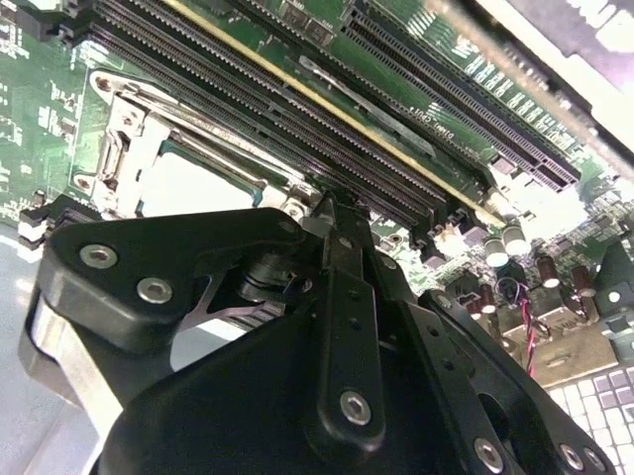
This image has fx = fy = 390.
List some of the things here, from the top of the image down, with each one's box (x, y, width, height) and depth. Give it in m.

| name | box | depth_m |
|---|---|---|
| green motherboard | [0, 0, 634, 292] | 0.154 |
| red and black wire | [496, 277, 55, 100] | 0.158 |
| white grid panel | [549, 367, 85, 108] | 0.147 |

